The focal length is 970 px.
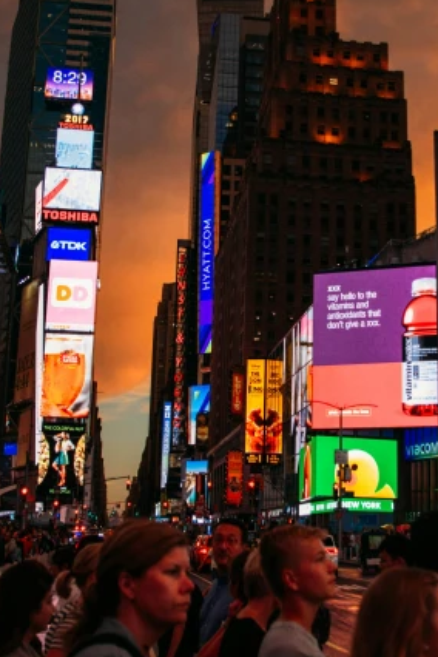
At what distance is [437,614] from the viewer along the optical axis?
328cm

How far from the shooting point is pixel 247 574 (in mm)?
6056

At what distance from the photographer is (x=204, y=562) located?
81.9ft

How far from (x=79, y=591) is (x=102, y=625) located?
15.6 ft

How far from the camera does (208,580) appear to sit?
3980 centimetres

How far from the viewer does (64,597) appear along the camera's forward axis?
11580 mm

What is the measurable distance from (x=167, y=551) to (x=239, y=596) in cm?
436

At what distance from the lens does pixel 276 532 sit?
4.51 m

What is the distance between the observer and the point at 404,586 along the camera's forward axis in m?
3.26

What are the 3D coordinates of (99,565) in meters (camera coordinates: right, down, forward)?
(-0.41, 0.82, 3.44)

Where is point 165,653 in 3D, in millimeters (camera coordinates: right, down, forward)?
(-456, 2833, 8624)

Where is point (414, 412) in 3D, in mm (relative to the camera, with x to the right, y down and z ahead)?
(16043, 6901, 78838)

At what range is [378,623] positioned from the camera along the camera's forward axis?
3.23 metres

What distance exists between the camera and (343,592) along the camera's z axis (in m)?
35.1

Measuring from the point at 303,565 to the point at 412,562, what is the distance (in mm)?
1895
